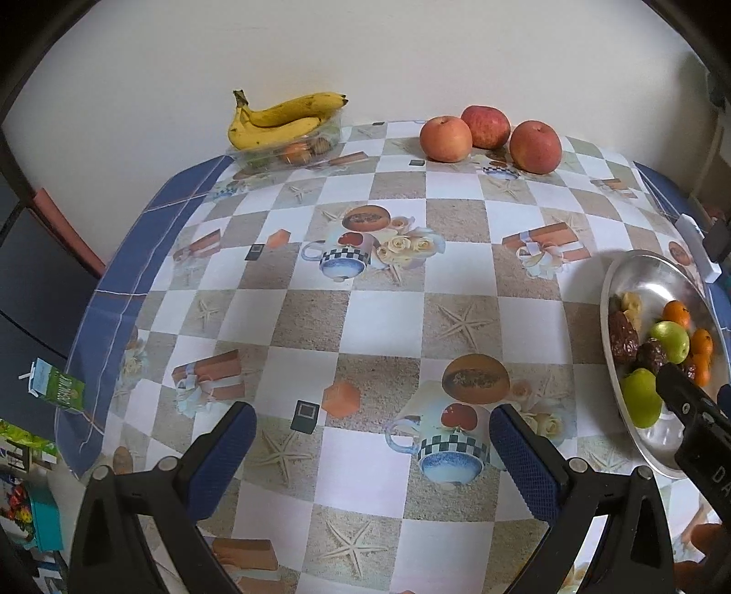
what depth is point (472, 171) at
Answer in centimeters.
31.5 centimeters

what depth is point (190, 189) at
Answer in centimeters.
45.5 centimeters

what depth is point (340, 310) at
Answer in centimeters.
25.1 centimeters

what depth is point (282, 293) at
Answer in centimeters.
27.2 centimeters

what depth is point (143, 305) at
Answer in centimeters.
31.1 centimeters

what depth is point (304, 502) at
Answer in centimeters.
17.6 centimeters

